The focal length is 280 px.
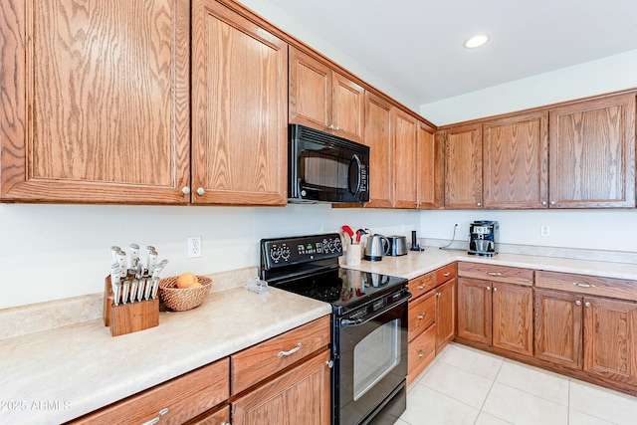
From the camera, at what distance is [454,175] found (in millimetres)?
2990

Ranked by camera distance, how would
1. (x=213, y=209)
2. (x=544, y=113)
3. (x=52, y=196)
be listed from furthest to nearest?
(x=544, y=113) → (x=213, y=209) → (x=52, y=196)

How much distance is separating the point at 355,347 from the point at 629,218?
261 centimetres

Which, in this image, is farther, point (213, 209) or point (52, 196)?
point (213, 209)

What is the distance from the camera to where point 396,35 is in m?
2.11

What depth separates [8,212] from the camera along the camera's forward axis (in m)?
1.01

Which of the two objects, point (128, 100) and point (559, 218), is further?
point (559, 218)

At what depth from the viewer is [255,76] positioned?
1351 mm

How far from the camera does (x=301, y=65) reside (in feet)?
5.15

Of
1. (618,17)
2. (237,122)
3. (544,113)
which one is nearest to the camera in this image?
(237,122)

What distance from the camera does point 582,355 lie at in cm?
211

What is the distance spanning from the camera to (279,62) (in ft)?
4.77

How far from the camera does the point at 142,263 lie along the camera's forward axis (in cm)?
132

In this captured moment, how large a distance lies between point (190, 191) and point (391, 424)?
1.76m

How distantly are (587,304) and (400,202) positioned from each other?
1515 mm

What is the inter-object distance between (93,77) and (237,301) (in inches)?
40.7

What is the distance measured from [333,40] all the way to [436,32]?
75 cm

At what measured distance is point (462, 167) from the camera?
2.94 m

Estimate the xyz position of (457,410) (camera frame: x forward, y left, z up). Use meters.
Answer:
(1.85, -0.91, -1.29)

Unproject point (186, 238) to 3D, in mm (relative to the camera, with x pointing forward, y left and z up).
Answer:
(1459, 678, -133)

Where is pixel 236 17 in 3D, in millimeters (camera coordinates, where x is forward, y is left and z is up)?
(1275, 369, 877)

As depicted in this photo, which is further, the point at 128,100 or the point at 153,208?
the point at 153,208

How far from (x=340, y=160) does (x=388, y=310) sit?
0.93 meters
